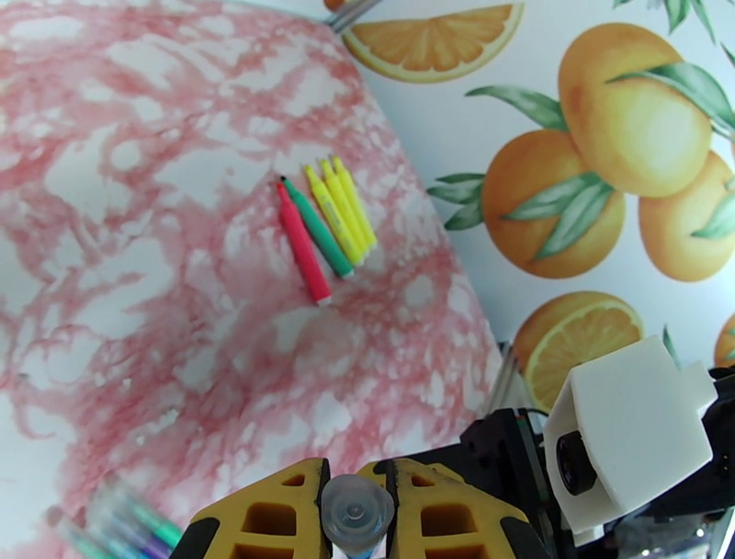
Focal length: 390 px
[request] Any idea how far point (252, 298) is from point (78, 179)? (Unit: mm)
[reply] Straight line: 171 mm.
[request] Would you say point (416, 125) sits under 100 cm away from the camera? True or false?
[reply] true
